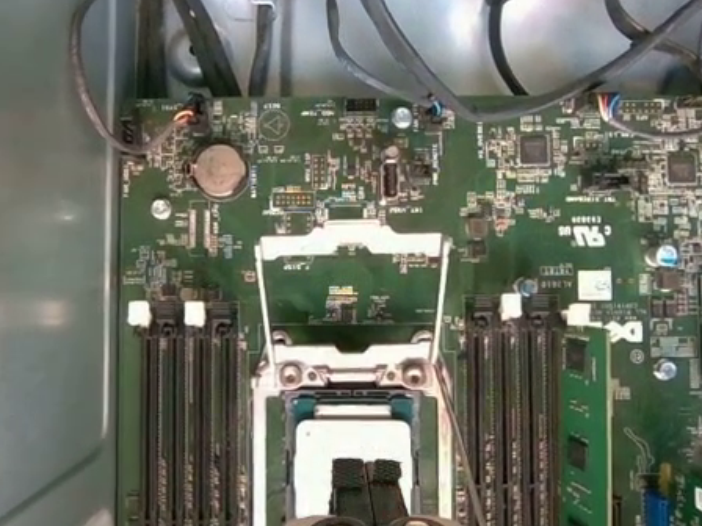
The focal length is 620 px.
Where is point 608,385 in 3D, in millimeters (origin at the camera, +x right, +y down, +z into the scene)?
(85, 41, 209)

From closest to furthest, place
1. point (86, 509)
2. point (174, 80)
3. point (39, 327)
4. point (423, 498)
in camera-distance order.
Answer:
point (39, 327), point (86, 509), point (423, 498), point (174, 80)

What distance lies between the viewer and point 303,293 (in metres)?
0.24

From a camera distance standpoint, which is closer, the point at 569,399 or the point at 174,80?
the point at 569,399

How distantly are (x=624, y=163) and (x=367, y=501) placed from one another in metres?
0.18

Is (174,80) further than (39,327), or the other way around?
(174,80)

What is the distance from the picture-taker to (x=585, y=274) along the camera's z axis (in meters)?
0.24

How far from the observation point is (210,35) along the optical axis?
25.1cm

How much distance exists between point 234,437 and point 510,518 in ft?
0.36

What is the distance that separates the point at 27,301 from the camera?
0.17m

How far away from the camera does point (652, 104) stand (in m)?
0.25

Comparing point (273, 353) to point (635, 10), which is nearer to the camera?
point (273, 353)

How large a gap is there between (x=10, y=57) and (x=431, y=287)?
0.16 meters

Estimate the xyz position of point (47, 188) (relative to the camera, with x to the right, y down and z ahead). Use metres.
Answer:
(-0.093, -0.023, 0.186)

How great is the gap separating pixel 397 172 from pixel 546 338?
84mm

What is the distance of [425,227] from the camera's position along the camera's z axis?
0.24 m

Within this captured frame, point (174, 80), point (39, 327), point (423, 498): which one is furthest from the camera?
point (174, 80)

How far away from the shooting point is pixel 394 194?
230mm

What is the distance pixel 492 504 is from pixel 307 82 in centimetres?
18.3

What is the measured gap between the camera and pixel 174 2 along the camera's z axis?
252 mm

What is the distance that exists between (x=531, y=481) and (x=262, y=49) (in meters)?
0.20

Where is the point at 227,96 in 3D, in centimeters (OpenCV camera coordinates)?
(-5.1, -6.9, 25.3)

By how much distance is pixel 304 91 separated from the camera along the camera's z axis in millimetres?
258
